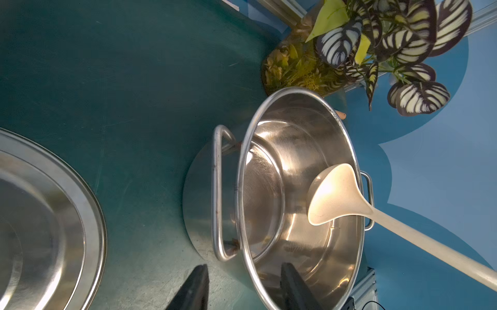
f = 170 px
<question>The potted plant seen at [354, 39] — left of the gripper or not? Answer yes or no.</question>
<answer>No</answer>
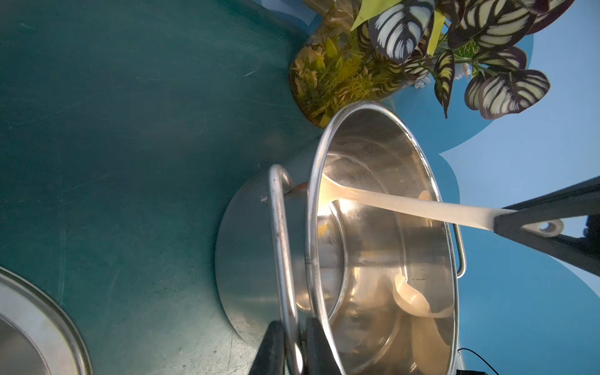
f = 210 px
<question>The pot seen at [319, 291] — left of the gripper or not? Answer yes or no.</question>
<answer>No</answer>
